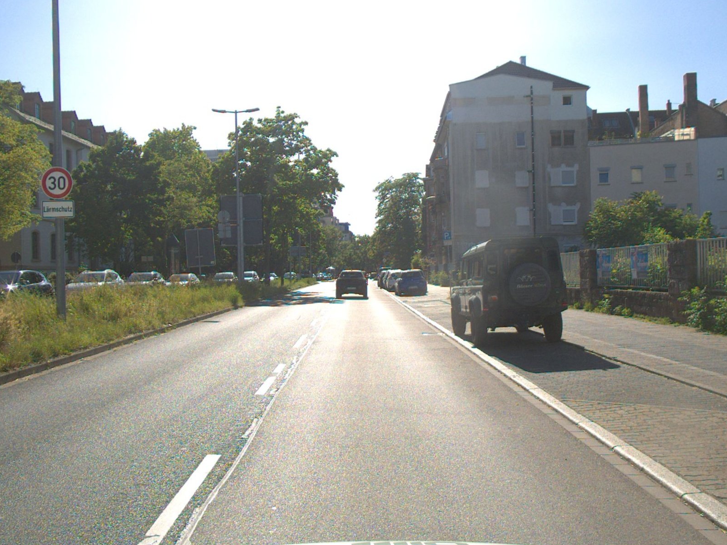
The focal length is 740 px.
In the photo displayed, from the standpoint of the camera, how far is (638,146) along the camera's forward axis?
71449mm

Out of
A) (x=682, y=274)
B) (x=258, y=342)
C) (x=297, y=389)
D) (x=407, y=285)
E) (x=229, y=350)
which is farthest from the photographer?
(x=407, y=285)

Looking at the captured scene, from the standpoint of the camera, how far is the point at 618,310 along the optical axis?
68.4ft

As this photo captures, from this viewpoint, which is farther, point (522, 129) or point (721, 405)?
point (522, 129)

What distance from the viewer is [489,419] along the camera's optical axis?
761cm

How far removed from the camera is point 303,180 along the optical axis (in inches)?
1871

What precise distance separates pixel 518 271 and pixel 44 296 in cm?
1031

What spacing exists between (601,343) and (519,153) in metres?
61.4

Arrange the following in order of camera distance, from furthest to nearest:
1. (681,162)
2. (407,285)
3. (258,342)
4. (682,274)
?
(681,162) → (407,285) → (682,274) → (258,342)

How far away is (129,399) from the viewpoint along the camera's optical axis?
8764 mm

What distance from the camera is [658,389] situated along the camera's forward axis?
8.81 m

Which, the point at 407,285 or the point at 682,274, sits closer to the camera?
the point at 682,274

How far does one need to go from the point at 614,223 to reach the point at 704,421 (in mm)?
41210

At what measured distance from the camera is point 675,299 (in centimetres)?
1730

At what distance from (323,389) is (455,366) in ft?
9.69

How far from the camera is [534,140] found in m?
72.7

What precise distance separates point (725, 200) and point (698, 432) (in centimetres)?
7064

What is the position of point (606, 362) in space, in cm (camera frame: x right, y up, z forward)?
(382, -134, 1156)

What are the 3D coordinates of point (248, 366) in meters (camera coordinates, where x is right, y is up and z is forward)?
(-1.84, -1.42, 11.78)

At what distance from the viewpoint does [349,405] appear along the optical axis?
838 centimetres

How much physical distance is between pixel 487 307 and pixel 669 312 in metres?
6.23

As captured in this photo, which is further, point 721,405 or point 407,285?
point 407,285

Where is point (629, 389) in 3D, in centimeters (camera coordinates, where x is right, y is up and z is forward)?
(326, -137, 901)
